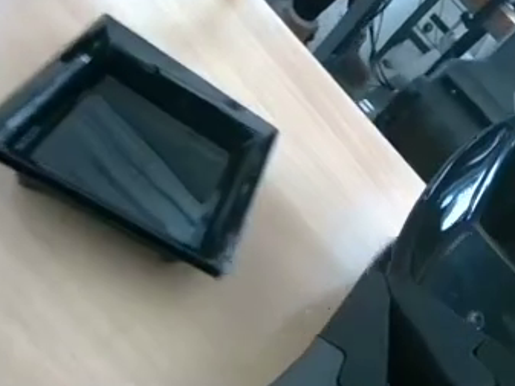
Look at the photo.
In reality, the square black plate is 0.064 m wide.
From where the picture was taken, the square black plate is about 0.142 m away.
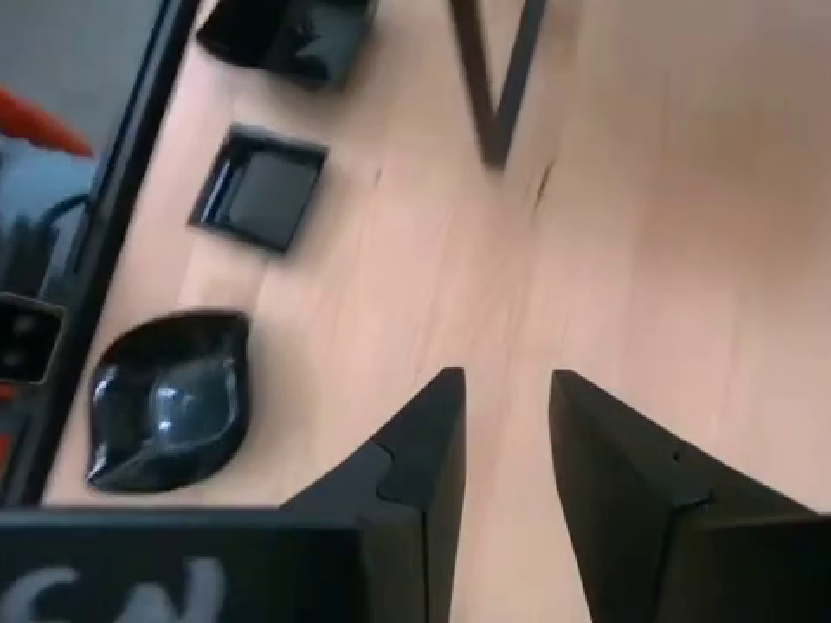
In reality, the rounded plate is 0.075 m wide.
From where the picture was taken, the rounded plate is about 0.287 m away.
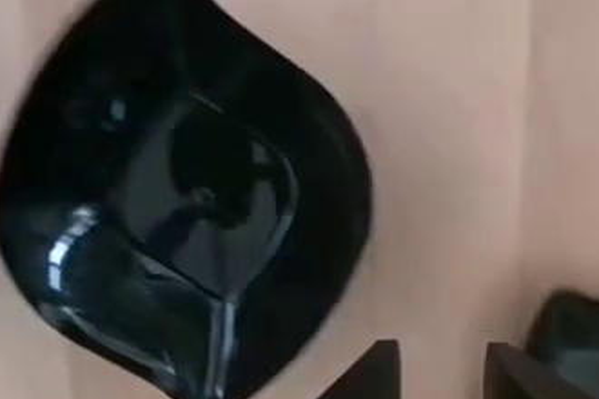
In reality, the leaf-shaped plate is 0.087 m wide.
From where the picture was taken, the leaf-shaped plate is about 0.141 m away.
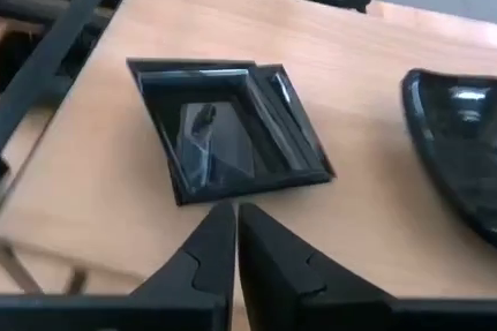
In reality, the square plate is 0.064 m wide.
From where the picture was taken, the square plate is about 0.160 m away.
